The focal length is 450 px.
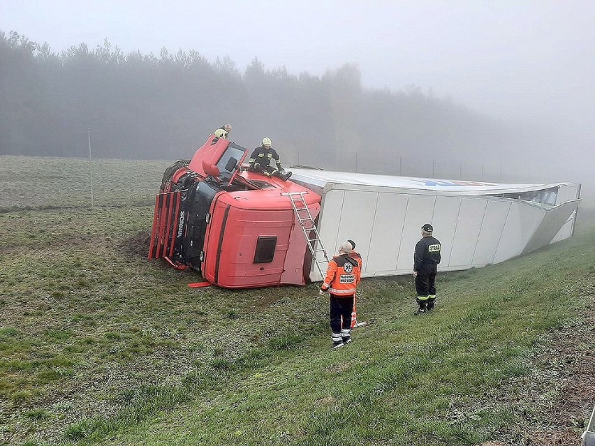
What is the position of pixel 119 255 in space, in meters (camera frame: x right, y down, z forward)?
(-3.79, 0.68, 9.47)

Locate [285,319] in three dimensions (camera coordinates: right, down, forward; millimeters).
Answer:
(-191, 1595, 7371)

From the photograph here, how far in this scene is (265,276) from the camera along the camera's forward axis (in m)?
8.35

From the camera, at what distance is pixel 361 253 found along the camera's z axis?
30.6ft

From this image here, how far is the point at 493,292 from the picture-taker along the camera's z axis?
7.58 metres

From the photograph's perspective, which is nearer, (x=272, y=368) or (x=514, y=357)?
(x=514, y=357)

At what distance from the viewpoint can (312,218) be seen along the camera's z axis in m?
8.43

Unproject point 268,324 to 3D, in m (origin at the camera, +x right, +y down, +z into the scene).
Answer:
(-0.46, 1.63, 7.12)

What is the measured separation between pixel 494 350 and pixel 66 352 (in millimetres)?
5005

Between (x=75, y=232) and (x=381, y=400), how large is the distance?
31.0 feet

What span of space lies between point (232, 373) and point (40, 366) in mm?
2245

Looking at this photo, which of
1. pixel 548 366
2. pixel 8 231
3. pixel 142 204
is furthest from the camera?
pixel 142 204

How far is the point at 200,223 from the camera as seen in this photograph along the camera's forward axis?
28.2ft

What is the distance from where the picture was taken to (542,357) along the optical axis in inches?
154

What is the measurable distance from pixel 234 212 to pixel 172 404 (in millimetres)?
3637

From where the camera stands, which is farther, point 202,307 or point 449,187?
point 449,187

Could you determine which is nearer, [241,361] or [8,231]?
[241,361]

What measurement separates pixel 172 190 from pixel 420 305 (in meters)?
5.81

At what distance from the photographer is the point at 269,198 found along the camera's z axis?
8.33 m

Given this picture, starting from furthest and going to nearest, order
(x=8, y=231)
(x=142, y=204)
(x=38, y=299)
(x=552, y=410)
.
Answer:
(x=142, y=204) > (x=8, y=231) > (x=38, y=299) > (x=552, y=410)

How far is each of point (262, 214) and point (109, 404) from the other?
160 inches

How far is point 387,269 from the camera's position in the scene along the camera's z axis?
9.91 m

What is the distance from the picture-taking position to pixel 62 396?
4789 millimetres
